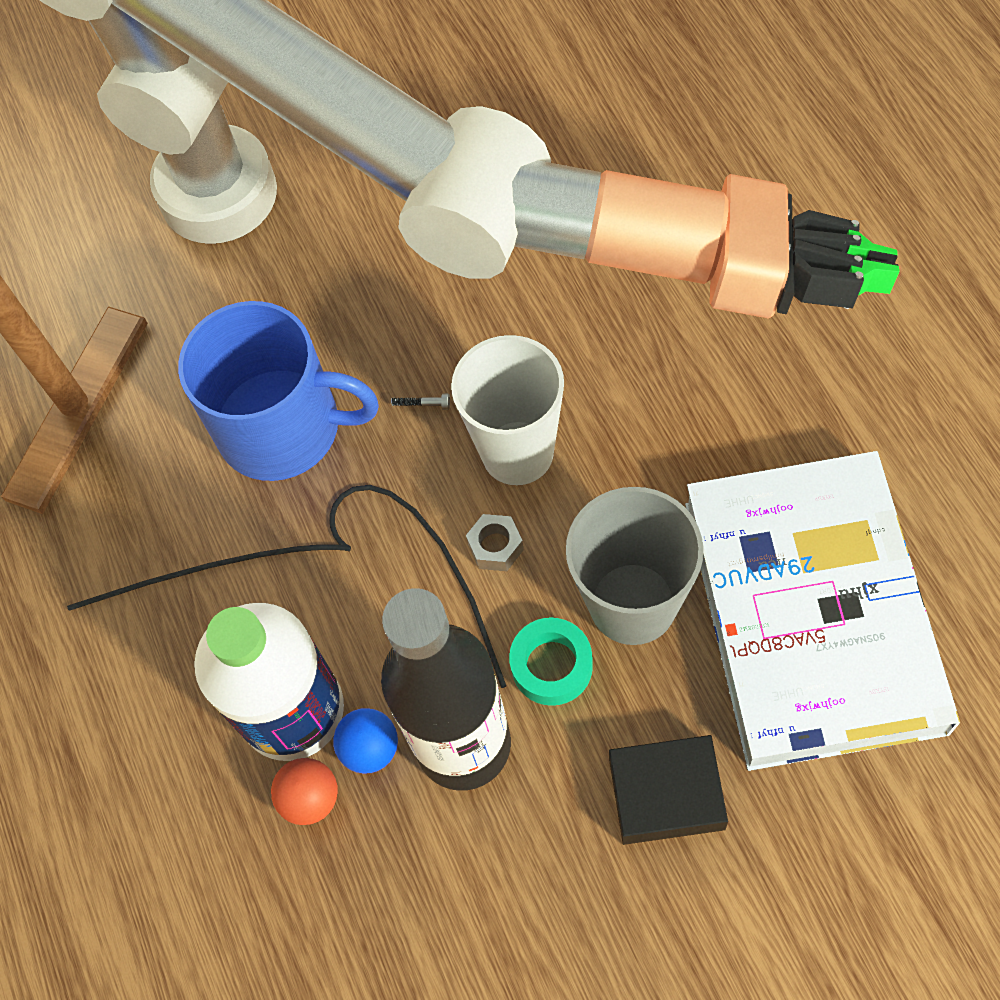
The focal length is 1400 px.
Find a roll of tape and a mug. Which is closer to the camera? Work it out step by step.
Roll of tape: pixel (542, 636), depth ~ 88.2 cm
Mug: pixel (257, 376), depth ~ 98.8 cm
Comparison: 88.2 < 98.8
Answer: roll of tape
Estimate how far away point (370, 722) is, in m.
0.84
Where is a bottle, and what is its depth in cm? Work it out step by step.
Pixel: (269, 680)
Endpoints: (227, 719), (312, 641)
Size in the image = sqrt((312 - 227)**2 + (719 - 641)**2) = 115 px
Physical size ~ 6.4 cm
Distance from the camera = focal length * physical size / size in the image = 1400 * 6.4 / 115 = 77.9 cm
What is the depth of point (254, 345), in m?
0.95
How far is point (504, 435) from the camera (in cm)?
85.3
